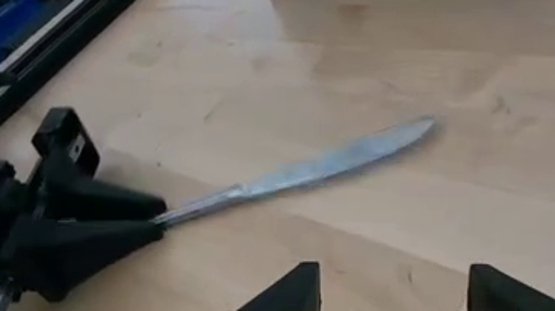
Check whether the end effector's approach axis comes within 3 cm of the silverware seen at 389,141. (Y/N)
Y
